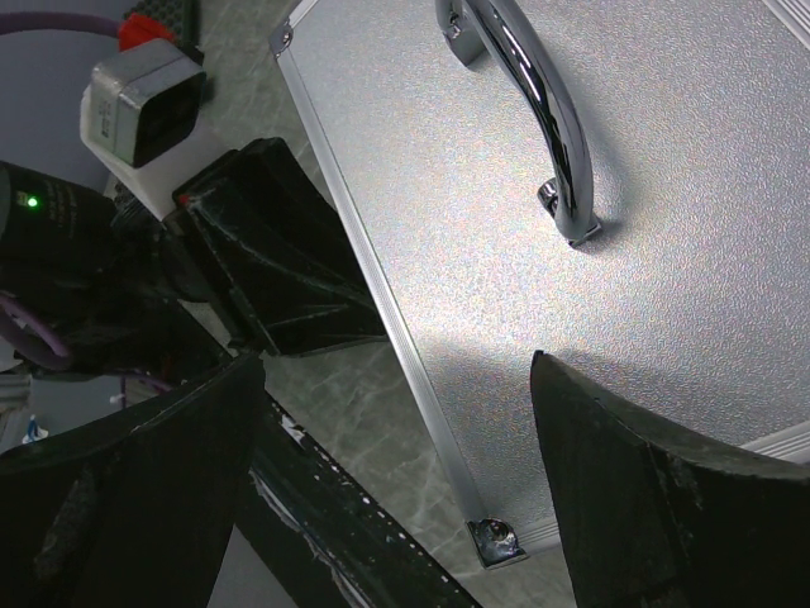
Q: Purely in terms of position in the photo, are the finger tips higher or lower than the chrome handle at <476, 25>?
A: lower
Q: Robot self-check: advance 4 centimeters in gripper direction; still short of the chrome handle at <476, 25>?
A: yep
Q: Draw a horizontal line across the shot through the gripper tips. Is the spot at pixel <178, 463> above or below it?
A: below
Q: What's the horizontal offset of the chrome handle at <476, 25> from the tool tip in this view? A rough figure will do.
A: right 2 centimeters
